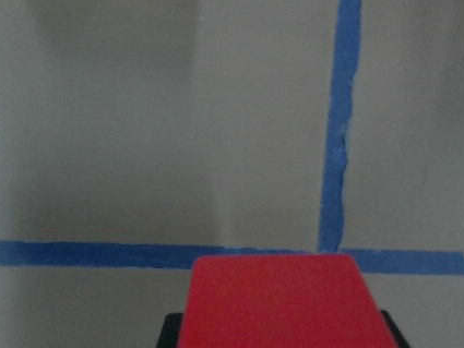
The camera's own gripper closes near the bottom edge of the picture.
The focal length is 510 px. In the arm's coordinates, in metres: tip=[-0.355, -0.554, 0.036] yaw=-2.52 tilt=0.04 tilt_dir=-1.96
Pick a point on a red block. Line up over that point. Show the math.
Red block: at (284, 338)
Where the gripper would land: (263, 291)
Error right in the image: about -0.003 m
Error up in the image: about 0.020 m, ignoring height (the point only appears below the landing spot because of the viewpoint)
Image right, in the arm's axes = (cos(yaw), sin(yaw)) = (cos(-2.52), sin(-2.52)) = (-0.813, -0.582)
Image up, in the arm's axes = (-sin(yaw), cos(yaw)) = (0.582, -0.813)
Move = error right * image right + error up * image up = -0.003 * (-0.813, -0.582) + 0.020 * (0.582, -0.813) = (0.014, -0.015) m
New position = tip + move = (-0.355, -0.554) + (0.014, -0.015) = (-0.341, -0.569) m
Distance to move = sqrt(0.014^2 + (-0.015)^2) = 0.021 m
Already lined up (within 0.02 m)? 0.021 >= 0.02, so no
